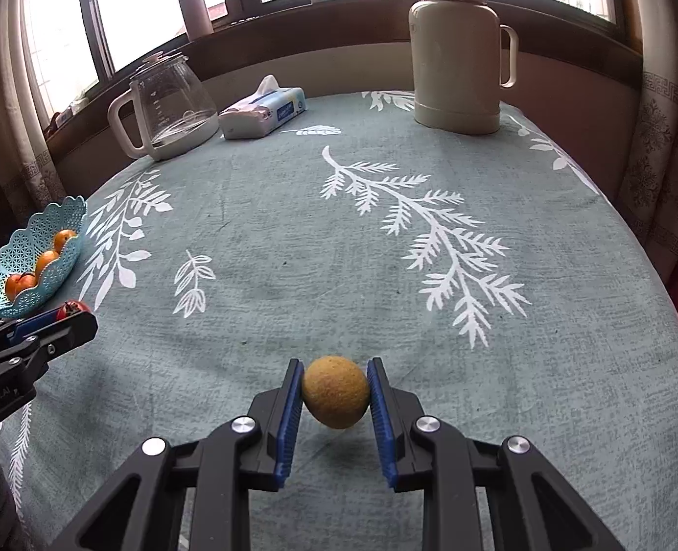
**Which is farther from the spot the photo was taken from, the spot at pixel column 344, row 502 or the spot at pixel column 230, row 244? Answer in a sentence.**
I'd go with the spot at pixel column 230, row 244.

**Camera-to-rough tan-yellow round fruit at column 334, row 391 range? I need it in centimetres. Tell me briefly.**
Maybe 10.0 cm.

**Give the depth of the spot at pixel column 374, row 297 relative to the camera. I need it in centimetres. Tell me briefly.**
Close to 16.9 cm.

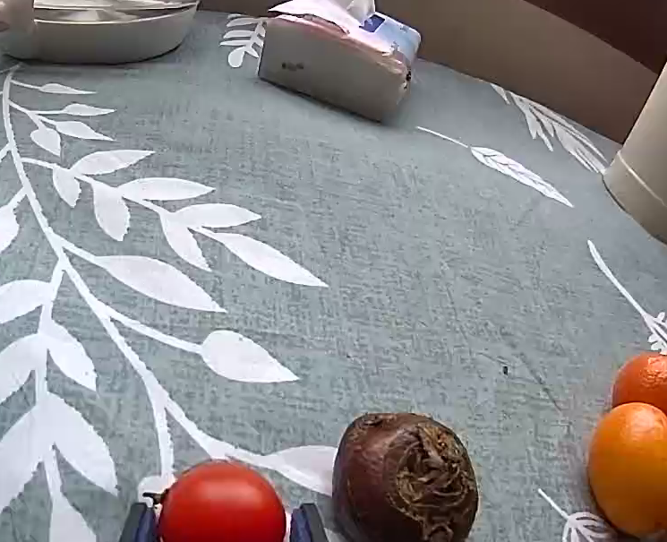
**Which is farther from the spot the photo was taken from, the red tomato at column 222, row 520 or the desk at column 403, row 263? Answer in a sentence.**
I'd go with the desk.

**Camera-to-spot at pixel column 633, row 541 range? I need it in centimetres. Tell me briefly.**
Maybe 15.5 cm.

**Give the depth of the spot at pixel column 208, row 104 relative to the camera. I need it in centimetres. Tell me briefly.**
Close to 28.8 cm.

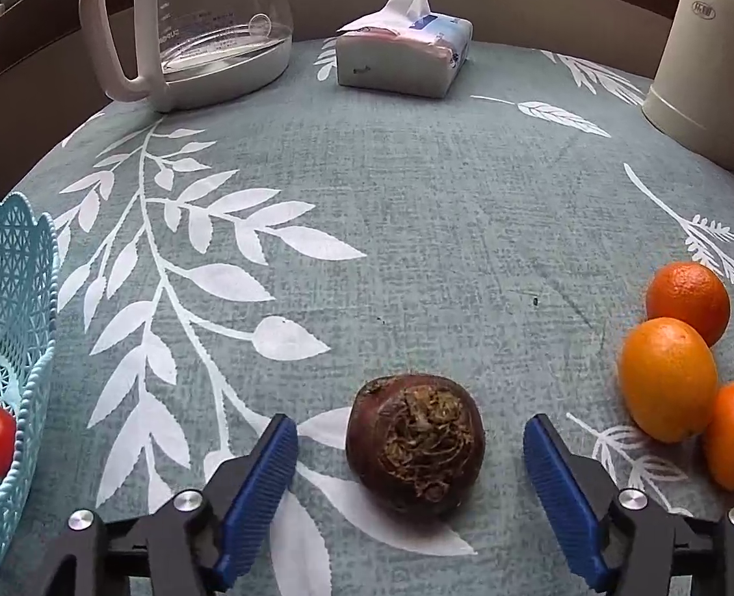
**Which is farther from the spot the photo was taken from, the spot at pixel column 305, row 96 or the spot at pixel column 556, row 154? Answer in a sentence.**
I'd go with the spot at pixel column 305, row 96.

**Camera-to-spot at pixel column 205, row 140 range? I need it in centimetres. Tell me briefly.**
Maybe 24.2 cm.

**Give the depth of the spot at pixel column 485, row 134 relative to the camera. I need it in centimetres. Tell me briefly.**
Close to 23.1 cm.

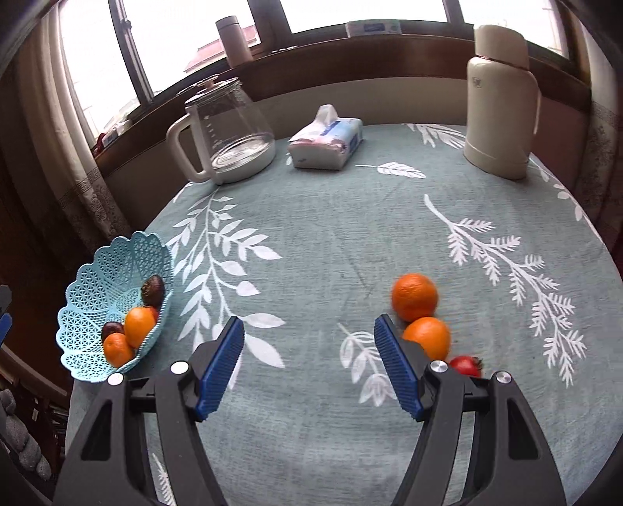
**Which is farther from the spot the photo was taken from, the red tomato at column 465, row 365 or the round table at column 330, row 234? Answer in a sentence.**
I'd go with the round table.

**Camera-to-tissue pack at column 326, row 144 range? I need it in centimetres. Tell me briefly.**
Maybe 33.3 cm.

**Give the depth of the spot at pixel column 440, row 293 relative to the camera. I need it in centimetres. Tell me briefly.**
Close to 18.4 cm.

